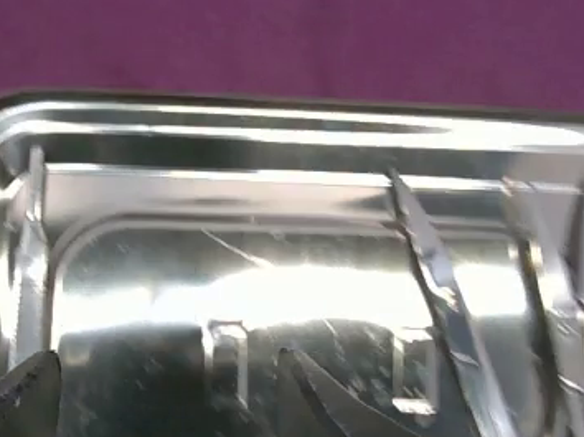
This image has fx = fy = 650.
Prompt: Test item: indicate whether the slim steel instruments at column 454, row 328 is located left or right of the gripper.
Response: right

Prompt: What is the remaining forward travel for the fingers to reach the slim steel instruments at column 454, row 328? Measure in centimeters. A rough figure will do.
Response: 3 centimeters

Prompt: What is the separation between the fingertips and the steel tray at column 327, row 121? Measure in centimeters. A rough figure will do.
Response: 10 centimeters

